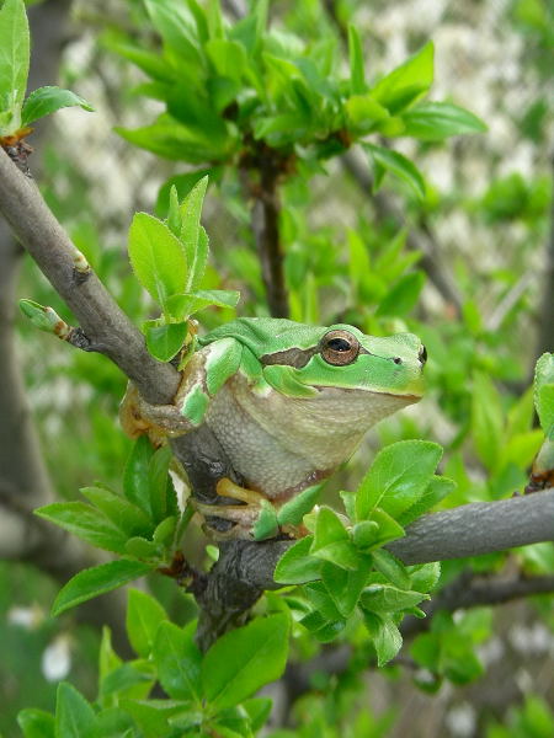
[request] Estimate the distance from the camera to the leaf cluster at pixel [361, 554]. (in m) Round it. Just the number.
[reply] 0.15
